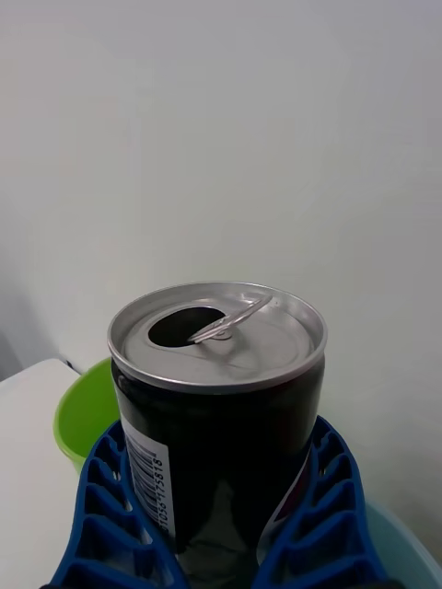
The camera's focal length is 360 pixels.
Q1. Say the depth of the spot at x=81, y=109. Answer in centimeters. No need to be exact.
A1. ~36cm

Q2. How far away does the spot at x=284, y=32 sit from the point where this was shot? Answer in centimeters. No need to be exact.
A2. ~20cm

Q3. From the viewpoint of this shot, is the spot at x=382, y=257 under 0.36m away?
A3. yep

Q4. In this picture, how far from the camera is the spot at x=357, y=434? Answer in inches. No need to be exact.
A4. ~11in

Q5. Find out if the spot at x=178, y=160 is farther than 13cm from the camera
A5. yep

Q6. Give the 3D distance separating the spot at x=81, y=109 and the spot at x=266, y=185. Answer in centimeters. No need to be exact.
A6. ~23cm

